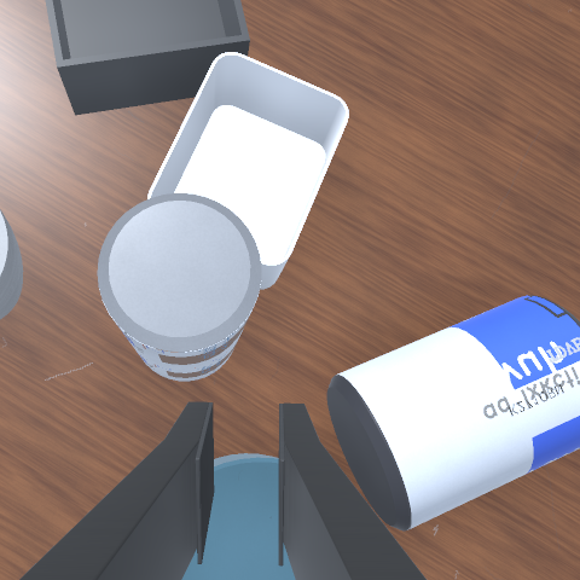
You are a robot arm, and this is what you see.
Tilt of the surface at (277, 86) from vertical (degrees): 0
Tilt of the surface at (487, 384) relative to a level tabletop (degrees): 15
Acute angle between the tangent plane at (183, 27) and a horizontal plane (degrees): 0
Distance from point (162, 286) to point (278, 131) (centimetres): 18.6
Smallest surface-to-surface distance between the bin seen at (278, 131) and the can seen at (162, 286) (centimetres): 0.8
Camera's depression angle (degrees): 75
